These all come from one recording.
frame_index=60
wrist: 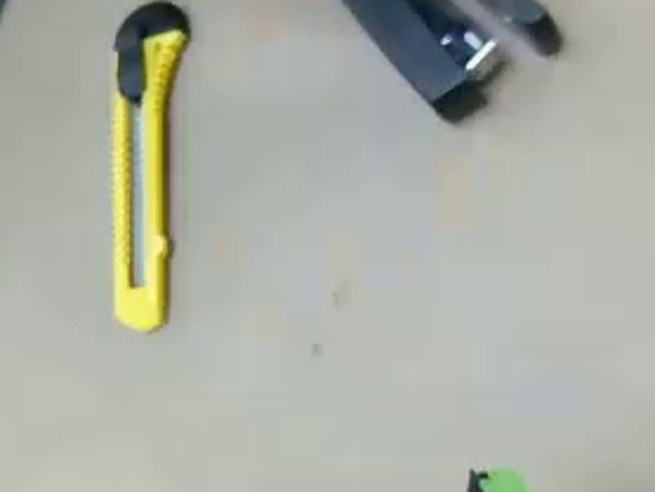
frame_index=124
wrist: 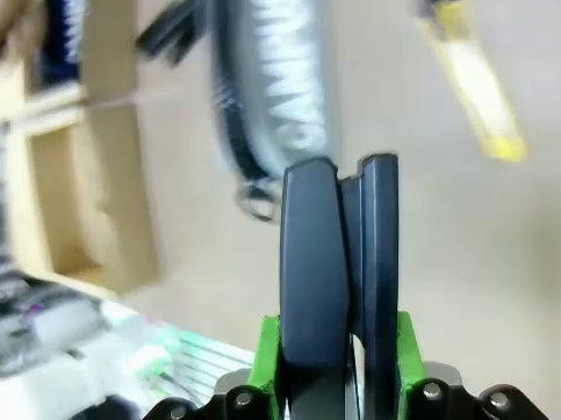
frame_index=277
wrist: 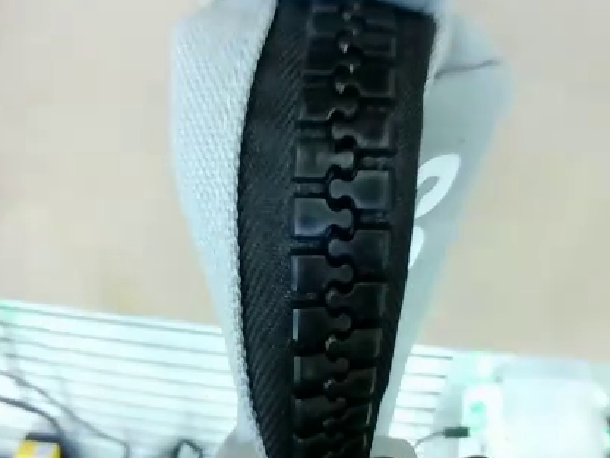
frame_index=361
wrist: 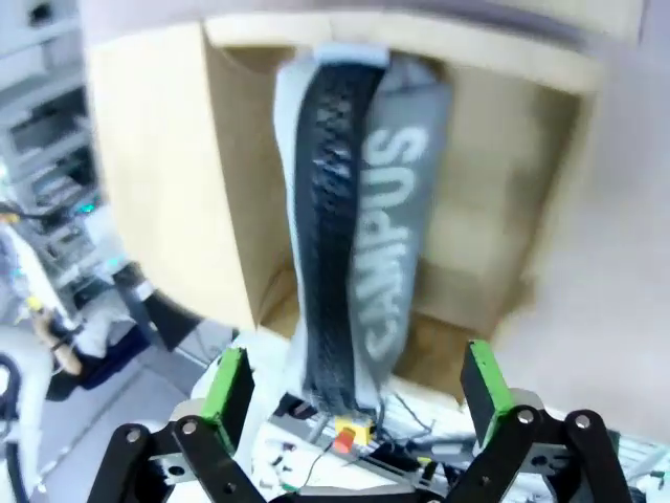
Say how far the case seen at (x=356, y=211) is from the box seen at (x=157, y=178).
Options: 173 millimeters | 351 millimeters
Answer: 173 millimeters
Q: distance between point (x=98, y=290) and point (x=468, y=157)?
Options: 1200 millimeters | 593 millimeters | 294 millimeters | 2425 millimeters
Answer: 2425 millimeters
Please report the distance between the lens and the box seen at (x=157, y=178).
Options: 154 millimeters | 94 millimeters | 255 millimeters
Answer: 255 millimeters
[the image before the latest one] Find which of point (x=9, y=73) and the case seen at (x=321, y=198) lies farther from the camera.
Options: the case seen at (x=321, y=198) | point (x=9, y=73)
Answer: point (x=9, y=73)
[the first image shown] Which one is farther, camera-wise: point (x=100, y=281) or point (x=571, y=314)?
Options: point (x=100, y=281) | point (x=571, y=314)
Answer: point (x=100, y=281)
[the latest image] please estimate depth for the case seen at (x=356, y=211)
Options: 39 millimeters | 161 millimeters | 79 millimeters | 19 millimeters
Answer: 161 millimeters
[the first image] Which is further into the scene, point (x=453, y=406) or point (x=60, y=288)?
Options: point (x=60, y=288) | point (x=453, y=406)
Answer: point (x=60, y=288)
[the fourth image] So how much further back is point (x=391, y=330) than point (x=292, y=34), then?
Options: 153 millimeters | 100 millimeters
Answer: 100 millimeters
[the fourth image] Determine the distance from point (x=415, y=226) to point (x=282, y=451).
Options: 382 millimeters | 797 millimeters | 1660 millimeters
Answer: 797 millimeters
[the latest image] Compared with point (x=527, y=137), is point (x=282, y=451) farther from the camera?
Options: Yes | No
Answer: Yes
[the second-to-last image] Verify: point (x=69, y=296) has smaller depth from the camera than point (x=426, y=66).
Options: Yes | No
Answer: No
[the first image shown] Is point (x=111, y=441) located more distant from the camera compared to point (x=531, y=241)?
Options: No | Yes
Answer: Yes
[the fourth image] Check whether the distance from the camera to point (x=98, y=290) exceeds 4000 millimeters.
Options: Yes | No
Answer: No
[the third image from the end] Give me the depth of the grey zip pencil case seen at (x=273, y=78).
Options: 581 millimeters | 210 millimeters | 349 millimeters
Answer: 349 millimeters
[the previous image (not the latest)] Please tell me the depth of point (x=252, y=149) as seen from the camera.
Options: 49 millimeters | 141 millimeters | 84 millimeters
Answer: 84 millimeters
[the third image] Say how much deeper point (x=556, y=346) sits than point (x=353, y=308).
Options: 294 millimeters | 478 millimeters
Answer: 294 millimeters
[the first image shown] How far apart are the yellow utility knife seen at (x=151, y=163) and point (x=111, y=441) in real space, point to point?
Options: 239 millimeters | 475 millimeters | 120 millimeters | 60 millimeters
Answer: 120 millimeters
